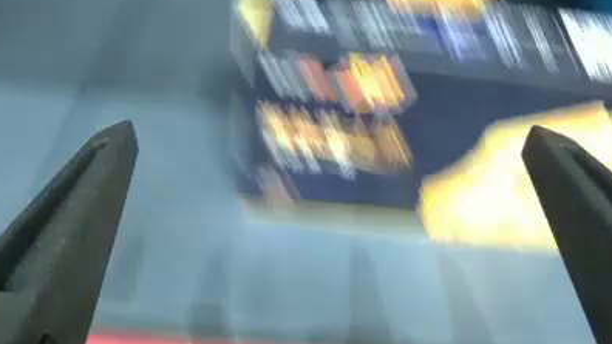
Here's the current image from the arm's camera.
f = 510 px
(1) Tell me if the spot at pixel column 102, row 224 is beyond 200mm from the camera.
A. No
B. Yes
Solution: A
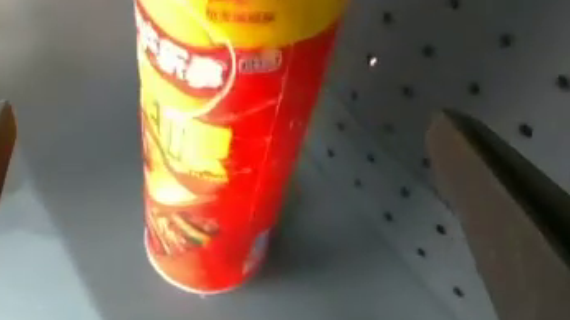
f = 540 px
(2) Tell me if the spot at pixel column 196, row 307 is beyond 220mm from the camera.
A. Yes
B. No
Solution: A
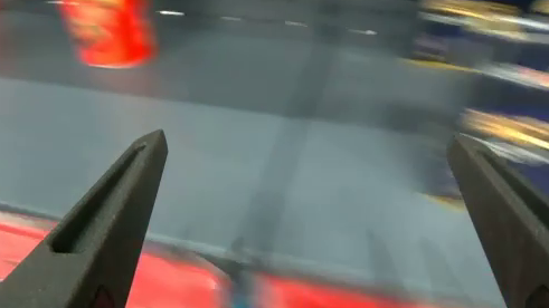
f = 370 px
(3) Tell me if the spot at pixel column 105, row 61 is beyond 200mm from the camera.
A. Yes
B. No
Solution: A
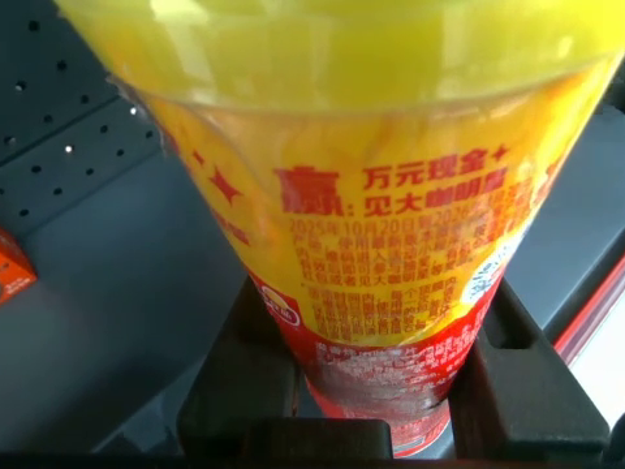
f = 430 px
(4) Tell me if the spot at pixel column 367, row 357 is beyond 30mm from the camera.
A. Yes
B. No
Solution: A
